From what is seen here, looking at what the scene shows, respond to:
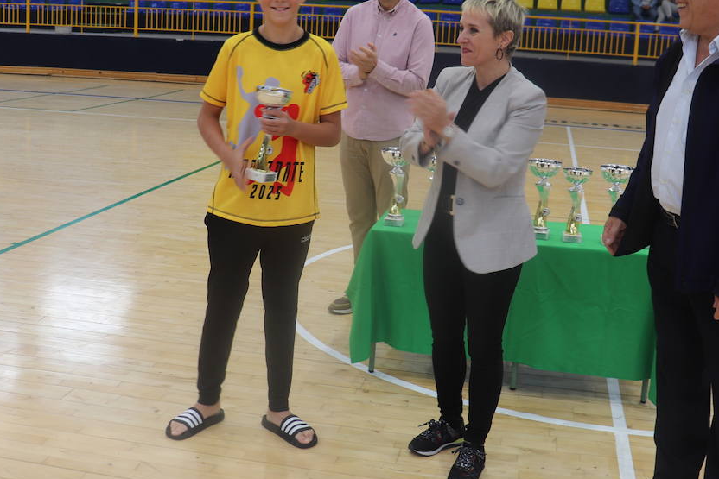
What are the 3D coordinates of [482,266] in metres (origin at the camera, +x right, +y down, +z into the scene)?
(0.38, 0.08, 2.75)

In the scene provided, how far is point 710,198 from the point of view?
2.33m

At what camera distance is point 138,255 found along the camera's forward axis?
5.32m

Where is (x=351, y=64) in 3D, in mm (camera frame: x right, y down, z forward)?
(-37, -786, 3981)

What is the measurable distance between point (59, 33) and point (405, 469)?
540 inches

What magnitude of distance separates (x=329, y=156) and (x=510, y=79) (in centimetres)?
647

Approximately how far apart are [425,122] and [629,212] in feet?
2.27

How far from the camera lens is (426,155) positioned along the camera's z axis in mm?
2834

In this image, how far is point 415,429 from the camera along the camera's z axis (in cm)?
337

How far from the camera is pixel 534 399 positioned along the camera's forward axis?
3.69 m

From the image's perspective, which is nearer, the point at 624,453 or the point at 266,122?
the point at 266,122

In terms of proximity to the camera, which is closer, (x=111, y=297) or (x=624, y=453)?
(x=624, y=453)

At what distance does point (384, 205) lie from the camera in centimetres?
432

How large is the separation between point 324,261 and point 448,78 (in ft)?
8.46

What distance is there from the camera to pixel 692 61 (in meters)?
2.44

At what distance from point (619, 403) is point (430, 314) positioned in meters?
1.15

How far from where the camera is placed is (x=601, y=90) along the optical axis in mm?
13525

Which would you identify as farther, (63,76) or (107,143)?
(63,76)

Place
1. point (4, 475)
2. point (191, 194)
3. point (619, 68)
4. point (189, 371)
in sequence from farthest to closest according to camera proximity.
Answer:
point (619, 68)
point (191, 194)
point (189, 371)
point (4, 475)

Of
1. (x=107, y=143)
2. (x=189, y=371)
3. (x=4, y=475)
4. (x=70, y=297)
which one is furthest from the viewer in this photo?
(x=107, y=143)

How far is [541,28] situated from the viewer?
1440cm

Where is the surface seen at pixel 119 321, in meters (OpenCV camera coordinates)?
(-1.14, 0.39, 4.28)

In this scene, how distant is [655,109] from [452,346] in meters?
1.01
